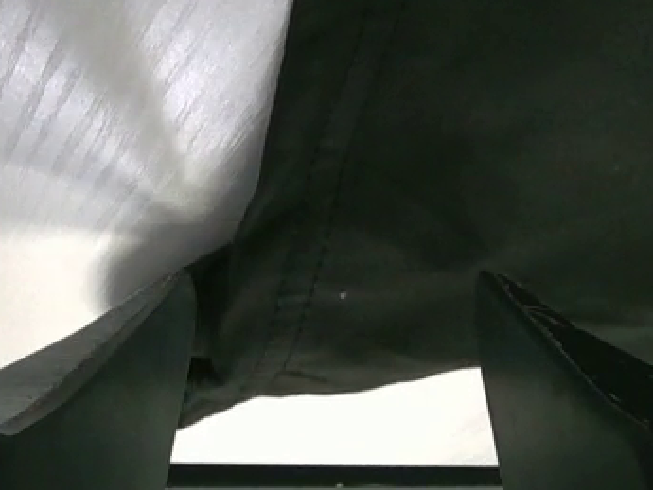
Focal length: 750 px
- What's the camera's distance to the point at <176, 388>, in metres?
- Approximately 0.140m
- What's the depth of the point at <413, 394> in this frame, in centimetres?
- Approximately 27.0cm
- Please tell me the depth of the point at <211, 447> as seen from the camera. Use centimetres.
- Approximately 27.8cm
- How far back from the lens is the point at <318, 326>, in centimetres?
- Approximately 15.8cm
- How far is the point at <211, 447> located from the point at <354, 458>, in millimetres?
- Approximately 74mm
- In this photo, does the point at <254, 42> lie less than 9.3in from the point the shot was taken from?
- Yes
